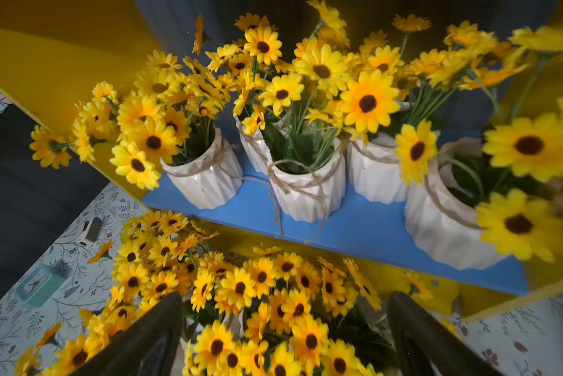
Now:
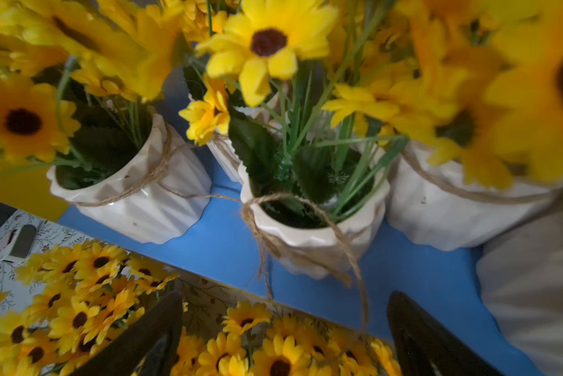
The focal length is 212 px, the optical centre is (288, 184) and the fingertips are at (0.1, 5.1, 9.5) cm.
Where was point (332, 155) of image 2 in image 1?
[312, 142]
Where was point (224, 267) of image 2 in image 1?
[253, 219]
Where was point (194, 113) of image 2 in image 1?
[247, 122]
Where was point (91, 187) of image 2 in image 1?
[185, 164]
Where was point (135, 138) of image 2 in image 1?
[206, 142]
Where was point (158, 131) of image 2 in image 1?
[219, 136]
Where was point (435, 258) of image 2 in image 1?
[383, 208]
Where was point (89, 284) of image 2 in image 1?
[170, 231]
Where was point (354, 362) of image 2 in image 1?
[331, 265]
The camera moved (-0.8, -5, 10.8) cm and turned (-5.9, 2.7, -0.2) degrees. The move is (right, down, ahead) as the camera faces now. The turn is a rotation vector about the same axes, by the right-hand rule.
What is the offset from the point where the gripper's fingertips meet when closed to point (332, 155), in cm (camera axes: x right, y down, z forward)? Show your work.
Same point in image 1: (312, 142)
Lens distortion: small, but non-square pixels can throw off triangulation
Depth ~ 10.9 cm
Right of the camera = (x - centre x) * depth / focal length = (332 - 288) * 10.9 / 212 = 2.3 cm
Down from the camera = (y - centre y) * depth / focal length = (155 - 184) * 10.9 / 212 = -1.5 cm
Offset = (right, down, depth) - fingertips = (2.3, -1.5, 10.9) - (0.1, 5.1, 9.5) = (2.2, -6.6, 1.4) cm
Between the fingers? no
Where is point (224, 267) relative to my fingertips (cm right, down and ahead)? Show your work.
Same point in image 1: (253, 219)
Lens distortion: small
Corrected for the turn = (253, 219) rotated by (5.9, -2.7, 0.2) degrees = (243, 197)
Parallax in y = 197 - 267 = -70 px
Pixels from centre = 197 - 184 = 13 px
Depth = (focal length * move down - pixels from centre * move ahead) / parallax = (212 * (-5) - 13 * 10.8) / (-70) = (-1060 - 140.4) / (-70) = -1200.4 / (-70) = 17.1 cm
Right of the camera ~ -5.2 cm
Down from the camera ~ 6.3 cm
Offset = (right, down, depth) - fingertips = (-5.2, 6.3, 17.1) - (0.1, 5.1, 9.5) = (-5.3, 1.2, 7.6) cm
Between the fingers? no
